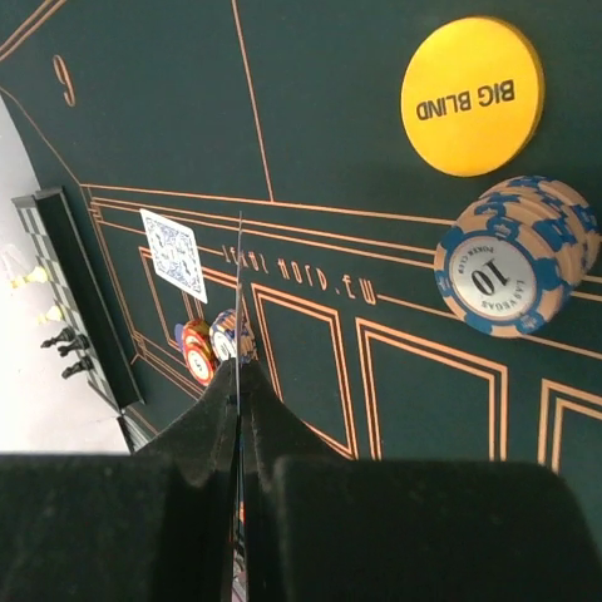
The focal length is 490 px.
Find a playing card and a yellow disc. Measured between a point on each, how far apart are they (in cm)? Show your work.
Playing card: at (172, 241), depth ≈ 39.6 cm
Yellow disc: at (473, 87), depth ≈ 15.2 cm
Gap in the image plane ≈ 13.1 cm
Depth gap = 39.6 - 15.2 = 24.4 cm
Total distance = sqrt(gap in the image plane^2 + depth gap^2) = sqrt(13.1^2 + 24.4^2) = 27.7 cm
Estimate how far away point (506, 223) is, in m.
0.140
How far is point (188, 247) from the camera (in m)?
0.376
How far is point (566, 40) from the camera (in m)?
0.130
